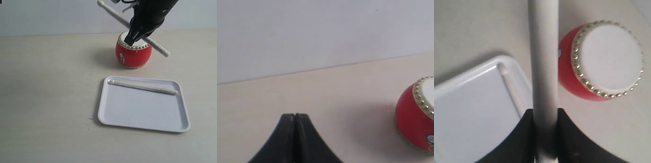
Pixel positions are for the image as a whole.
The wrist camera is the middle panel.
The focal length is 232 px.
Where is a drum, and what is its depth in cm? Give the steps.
Location: (418, 117)
Endpoints: (420, 79), (420, 148)
Apparent size = 148 - 79 = 69 px
Physical size: about 13.5 cm
Distance from the camera = focal length * physical size / apparent size = 232 * 13.5 / 69 = 45.4 cm
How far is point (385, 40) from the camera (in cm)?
62.5
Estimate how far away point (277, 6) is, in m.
0.440
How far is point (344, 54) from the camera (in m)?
0.610
